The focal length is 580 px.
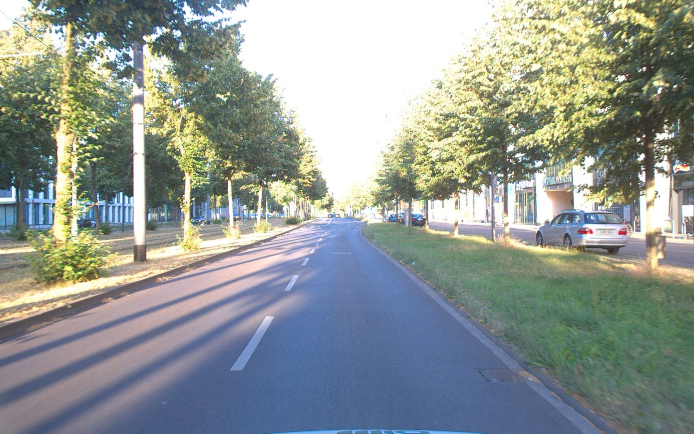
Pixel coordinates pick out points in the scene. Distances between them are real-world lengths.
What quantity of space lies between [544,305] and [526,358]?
8.92 feet

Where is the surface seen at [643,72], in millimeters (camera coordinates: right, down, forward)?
(5936, -2731, 11913)

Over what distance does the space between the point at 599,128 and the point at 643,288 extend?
3.70 metres

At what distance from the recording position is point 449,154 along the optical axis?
2200cm

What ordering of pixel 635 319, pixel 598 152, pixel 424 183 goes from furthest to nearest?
pixel 424 183
pixel 598 152
pixel 635 319

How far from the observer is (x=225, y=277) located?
14709 millimetres

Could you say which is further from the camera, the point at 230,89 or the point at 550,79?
the point at 230,89

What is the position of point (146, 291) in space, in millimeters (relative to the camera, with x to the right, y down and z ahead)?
(-4245, 1530, 11999)

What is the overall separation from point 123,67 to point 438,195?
20.9m

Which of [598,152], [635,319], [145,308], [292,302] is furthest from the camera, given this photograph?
[598,152]

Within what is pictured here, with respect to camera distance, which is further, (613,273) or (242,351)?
(613,273)

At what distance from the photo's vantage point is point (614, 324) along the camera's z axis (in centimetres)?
736

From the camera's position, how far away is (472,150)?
22638 mm

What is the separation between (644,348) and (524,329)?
1252 millimetres

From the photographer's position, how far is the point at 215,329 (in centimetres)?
810

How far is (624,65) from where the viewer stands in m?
12.1

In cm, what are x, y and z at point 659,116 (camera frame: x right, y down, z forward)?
(655, -198, 1248)

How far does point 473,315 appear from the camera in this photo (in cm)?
905

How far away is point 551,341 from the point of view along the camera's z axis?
637 centimetres

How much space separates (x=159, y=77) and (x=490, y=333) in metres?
18.1

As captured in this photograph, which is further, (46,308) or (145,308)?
(145,308)

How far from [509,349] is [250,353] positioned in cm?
311

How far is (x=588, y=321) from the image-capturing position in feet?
24.8
